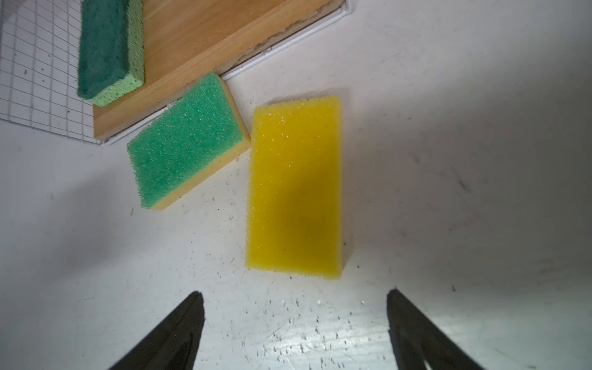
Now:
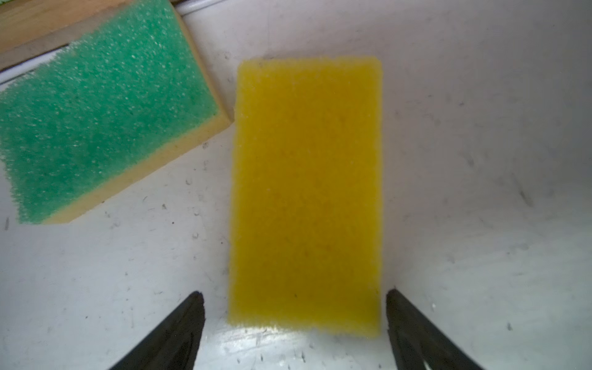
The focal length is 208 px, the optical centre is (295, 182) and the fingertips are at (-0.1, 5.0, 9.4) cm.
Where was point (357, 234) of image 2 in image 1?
[323, 210]
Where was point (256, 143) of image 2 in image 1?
[262, 155]
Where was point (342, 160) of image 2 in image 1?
[313, 162]
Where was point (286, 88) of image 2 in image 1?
[281, 120]
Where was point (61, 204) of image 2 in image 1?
[160, 196]
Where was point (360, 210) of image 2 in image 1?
[325, 194]
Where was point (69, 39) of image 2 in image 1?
[167, 103]
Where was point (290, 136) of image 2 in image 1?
[282, 149]
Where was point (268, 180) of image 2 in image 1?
[269, 177]
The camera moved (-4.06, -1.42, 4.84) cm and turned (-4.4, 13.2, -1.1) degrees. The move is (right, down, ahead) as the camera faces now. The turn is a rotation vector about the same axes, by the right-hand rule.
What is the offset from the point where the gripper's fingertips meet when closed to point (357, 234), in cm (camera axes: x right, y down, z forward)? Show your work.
Match in image 1: (323, 210)
Lens distortion: small
Corrected for the turn = (323, 210) rotated by (4.4, -13.2, 1.1) degrees = (274, 194)
Shift in x = 274 - 357 = -83 px
Pixels from centre = 274 - 295 = -21 px
Depth = (focal length · move right - pixels from centre · move ahead) / shift = (208 · (-4.06) - (-21) · 4.84) / (-83) = (-844.48 - (-101.64)) / (-83) = -742.84 / (-83) = 8.9 cm
Right of the camera = (x - centre x) · depth / focal length = (357 - 295) · 8.9 / 208 = 2.7 cm
Down from the camera = (y - centre y) · depth / focal length = (234 - 182) · 8.9 / 208 = 2.2 cm
From the fingertips = (right, down, depth) - fingertips = (2.7, 2.2, 8.9) - (-0.1, 5.0, 9.4) = (2.8, -2.8, -0.5) cm
If I closed now, would that point be between the fingertips? no
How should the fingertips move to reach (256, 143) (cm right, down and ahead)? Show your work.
Match in image 1: (262, 155)
Lens distortion: small
Corrected for the turn = (262, 155) rotated by (4.4, -13.2, 1.1) degrees = (210, 135)
Shift in x = 210 - 256 = -46 px
Pixels from centre = 210 - 295 = -85 px
Depth = (focal length · move right - pixels from centre · move ahead) / shift = (208 · (-4.06) - (-85) · 4.84) / (-46) = (-844.48 - (-411.4)) / (-46) = -433.08 / (-46) = 9.4 cm
Right of the camera ≈ -1.8 cm
Down from the camera ≈ -1.6 cm
From the fingertips = (right, down, depth) - fingertips = (-1.8, -1.6, 9.4) - (-0.1, 5.0, 9.4) = (-1.7, -6.6, 0.0) cm
If I closed now, would that point be between the fingertips? no
